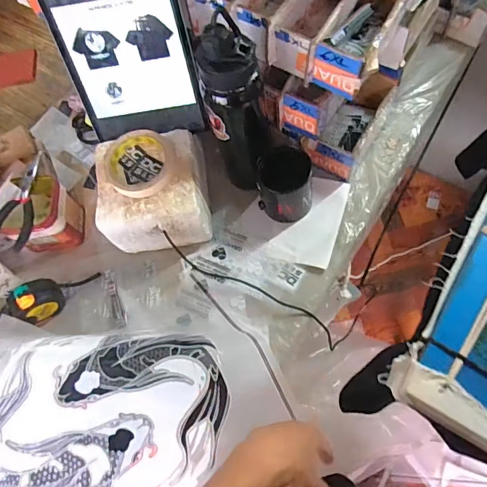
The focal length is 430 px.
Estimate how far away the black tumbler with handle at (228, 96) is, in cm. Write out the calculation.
Edges: (214, 2), (253, 190)
Real size ≈ 25.4 cm
Size in the image = √((253 - 214)² + (190 - 2)²) = 192 px
Depth = focal length · real size / size in the image = 430 · 25.4 / 192 = 56.9 cm
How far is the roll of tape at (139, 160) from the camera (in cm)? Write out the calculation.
Edges: (102, 160), (175, 160)
Real size ≈ 10.0 cm
Size in the image = 175 - 102 = 73 px
Depth = focal length · real size / size in the image = 430 · 10.0 / 73 = 58.9 cm
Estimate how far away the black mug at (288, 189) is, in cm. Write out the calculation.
Edges: (284, 145), (284, 223)
Real size ≈ 11.6 cm
Size in the image = 223 - 145 = 78 px
Depth = focal length · real size / size in the image = 430 · 11.6 / 78 = 63.9 cm
